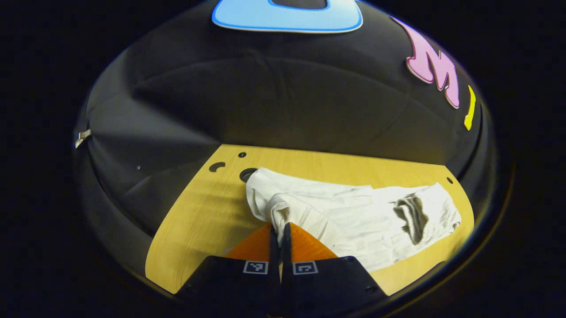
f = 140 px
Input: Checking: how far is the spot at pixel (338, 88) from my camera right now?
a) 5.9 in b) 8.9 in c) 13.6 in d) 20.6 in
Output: b
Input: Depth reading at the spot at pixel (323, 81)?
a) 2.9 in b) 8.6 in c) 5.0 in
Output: b
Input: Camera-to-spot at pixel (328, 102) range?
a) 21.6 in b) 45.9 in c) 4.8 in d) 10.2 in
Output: d
